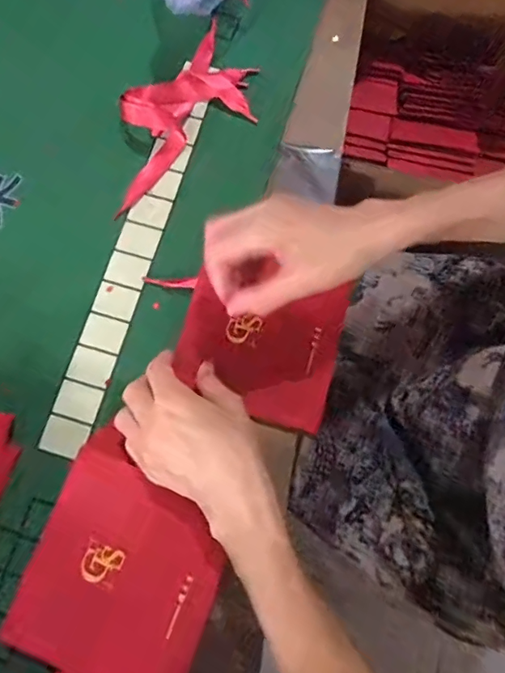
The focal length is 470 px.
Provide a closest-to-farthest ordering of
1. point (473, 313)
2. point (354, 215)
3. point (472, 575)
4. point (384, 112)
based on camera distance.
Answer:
point (354, 215)
point (472, 575)
point (473, 313)
point (384, 112)

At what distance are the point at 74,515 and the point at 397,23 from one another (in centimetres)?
80.2

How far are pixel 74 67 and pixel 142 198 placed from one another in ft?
0.618

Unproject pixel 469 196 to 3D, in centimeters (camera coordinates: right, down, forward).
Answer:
(16.7, -11.0, 33.3)

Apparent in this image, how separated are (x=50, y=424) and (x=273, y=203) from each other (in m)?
0.284

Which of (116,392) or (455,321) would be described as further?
(455,321)

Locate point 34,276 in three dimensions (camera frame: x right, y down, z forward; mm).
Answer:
(-257, -81, 562)

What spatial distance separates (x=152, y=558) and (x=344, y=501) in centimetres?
21.8

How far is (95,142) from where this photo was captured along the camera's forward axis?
0.535 meters

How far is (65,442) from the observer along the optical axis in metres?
0.448

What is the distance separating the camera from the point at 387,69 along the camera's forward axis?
67.4 cm

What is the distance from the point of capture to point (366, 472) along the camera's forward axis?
555 millimetres

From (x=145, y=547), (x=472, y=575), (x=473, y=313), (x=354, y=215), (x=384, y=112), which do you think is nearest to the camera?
(x=354, y=215)

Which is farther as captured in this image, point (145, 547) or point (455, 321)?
point (455, 321)

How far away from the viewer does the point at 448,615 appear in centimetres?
49.3

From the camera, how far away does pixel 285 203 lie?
1.061 feet

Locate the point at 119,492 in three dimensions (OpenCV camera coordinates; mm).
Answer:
(-104, 113, 417)

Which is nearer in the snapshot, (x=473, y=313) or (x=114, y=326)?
(x=114, y=326)

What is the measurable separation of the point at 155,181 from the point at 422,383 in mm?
373

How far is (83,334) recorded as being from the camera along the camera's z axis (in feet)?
1.485

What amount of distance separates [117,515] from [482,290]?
430 mm

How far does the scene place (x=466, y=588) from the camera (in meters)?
0.466

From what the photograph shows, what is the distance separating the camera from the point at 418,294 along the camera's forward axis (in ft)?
1.814
